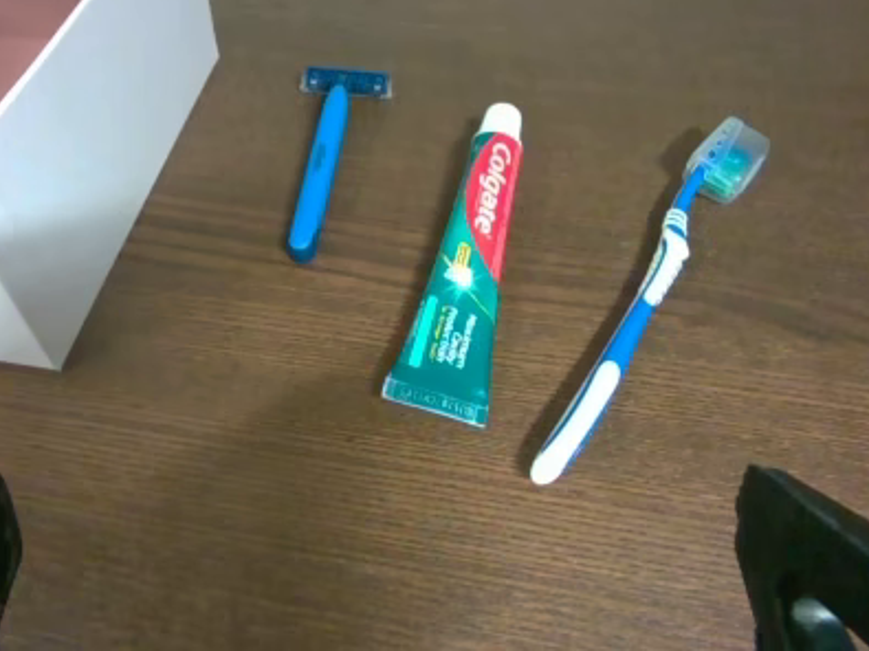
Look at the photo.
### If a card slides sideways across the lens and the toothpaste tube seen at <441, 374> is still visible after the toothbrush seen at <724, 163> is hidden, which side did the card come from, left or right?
right

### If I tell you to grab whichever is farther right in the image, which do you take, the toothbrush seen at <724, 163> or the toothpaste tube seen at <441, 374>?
the toothbrush

